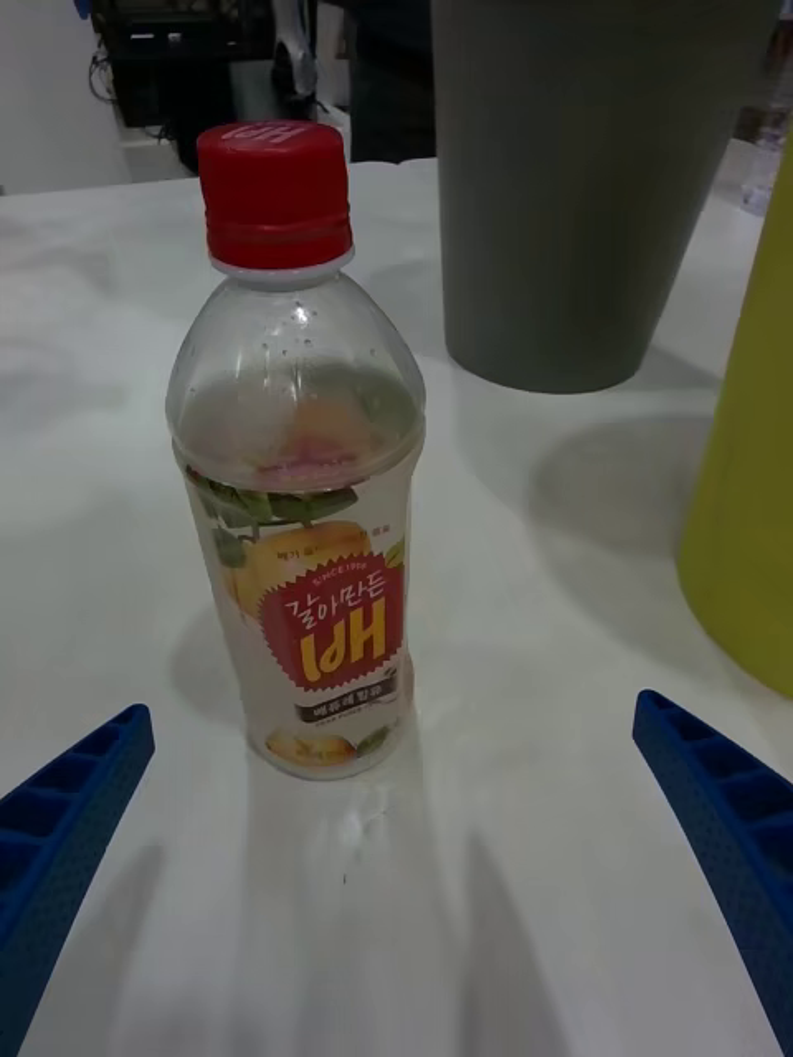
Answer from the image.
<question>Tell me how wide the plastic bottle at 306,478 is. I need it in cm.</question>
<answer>Something like 6.2 cm.</answer>
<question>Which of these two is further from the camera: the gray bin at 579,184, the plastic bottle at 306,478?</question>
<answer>It's the gray bin.</answer>
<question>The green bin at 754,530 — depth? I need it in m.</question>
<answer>Depth: 0.256 m.</answer>
